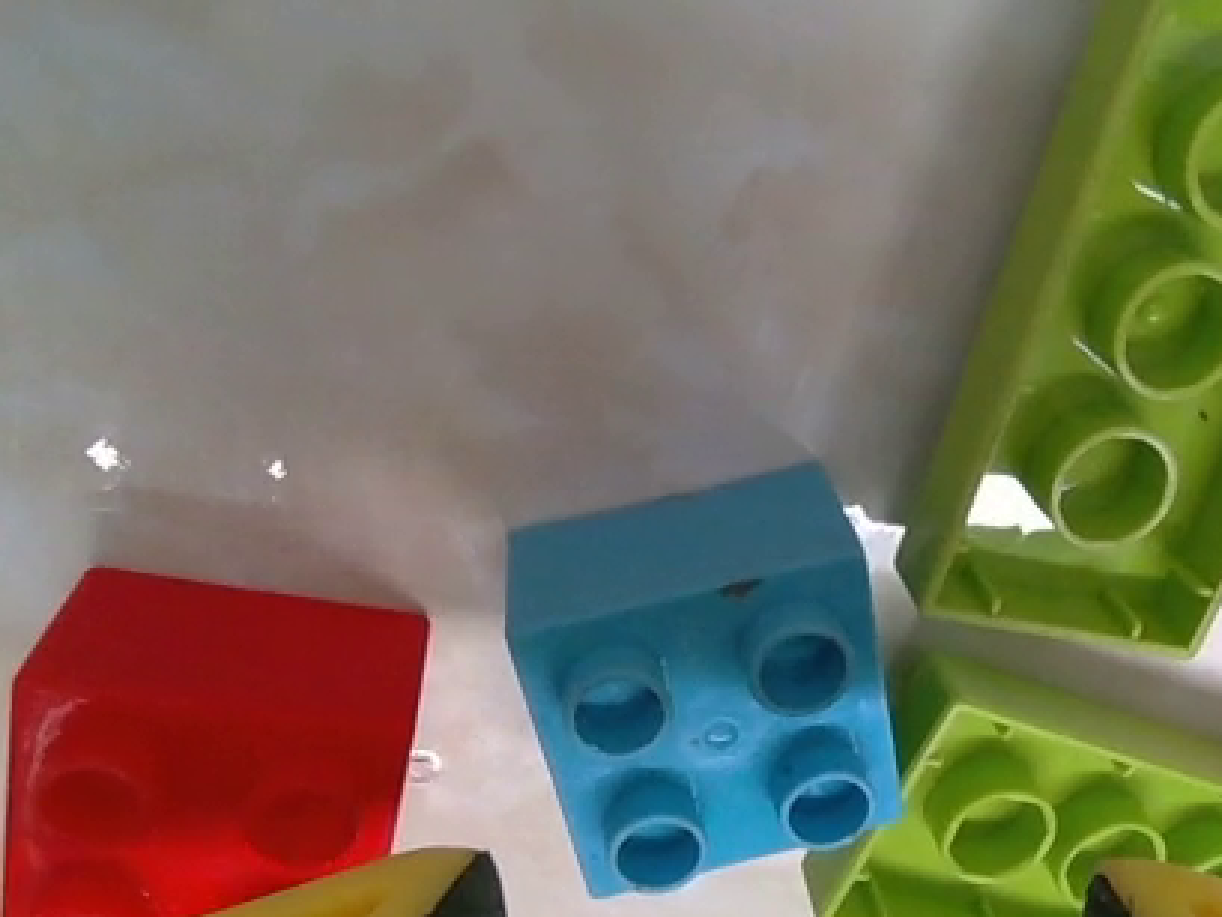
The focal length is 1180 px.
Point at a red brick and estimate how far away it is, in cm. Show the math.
Pixel: (204, 757)
Edge pixels: (10, 764), (394, 820)
Size in the image = √((394 − 10)² + (820 − 764)²) = 388 px
Real size ≈ 3.1 cm
Distance from the camera = focal length × real size / size in the image = 1180 × 3.1 / 388 = 9.4 cm
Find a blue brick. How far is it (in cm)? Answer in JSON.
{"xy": [706, 676], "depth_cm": 10.9}
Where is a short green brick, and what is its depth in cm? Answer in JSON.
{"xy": [1095, 816], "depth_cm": 13.5}
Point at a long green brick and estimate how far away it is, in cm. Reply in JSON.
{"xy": [1205, 279], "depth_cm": 10.7}
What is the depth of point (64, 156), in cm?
9.4
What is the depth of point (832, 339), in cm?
11.3
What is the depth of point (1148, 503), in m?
0.114
